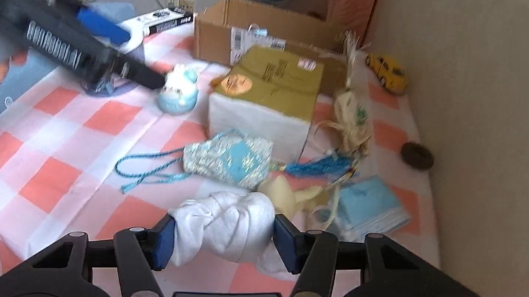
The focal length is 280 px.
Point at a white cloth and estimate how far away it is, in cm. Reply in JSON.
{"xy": [231, 225], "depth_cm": 12.3}
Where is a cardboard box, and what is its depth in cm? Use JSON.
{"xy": [223, 26], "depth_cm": 35.1}
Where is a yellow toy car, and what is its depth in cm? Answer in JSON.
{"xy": [389, 73], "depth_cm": 39.9}
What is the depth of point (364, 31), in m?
0.808
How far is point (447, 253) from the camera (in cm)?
19.8
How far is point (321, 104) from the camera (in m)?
0.353
